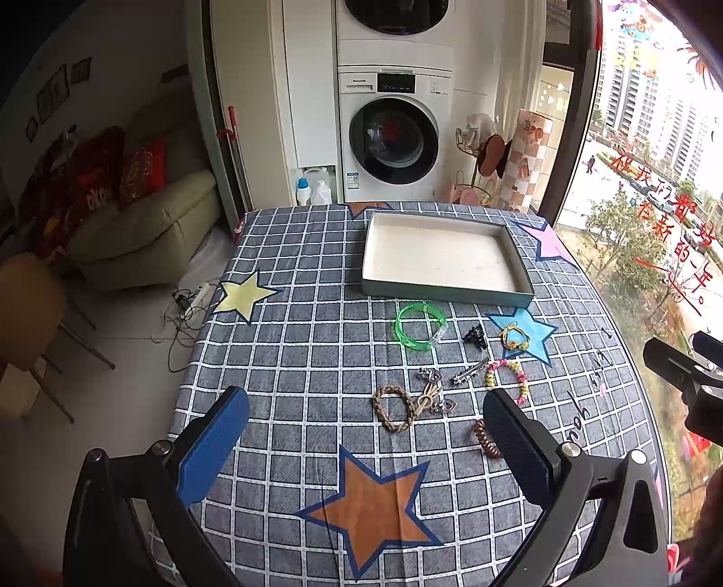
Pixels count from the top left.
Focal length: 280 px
**Find out if the spot at pixel [156, 403] is farther than 200 cm from the camera
Answer yes or no.**
no

**The spot at pixel [516, 334] nearer to the lens than the spot at pixel [218, 190]? Answer yes or no.**
yes

**Estimate the distance from the camera to the spot at pixel [359, 193]. Answer in cm. Reply in plain English.**
Its depth is about 159.8 cm.

**Estimate the real-world distance between the spot at pixel [156, 403] and the spot at pixel [441, 482]. Answer in cm. Reply in plain English.**
Around 111.9 cm.

**Which has the larger distance to the camera, the spot at pixel [416, 231] or the spot at pixel [246, 515]? Reply in plain English.**
The spot at pixel [416, 231], by depth.

**i need the depth for the spot at pixel [441, 482]
Answer in cm. Reply in plain English.**
26.2 cm, roughly.

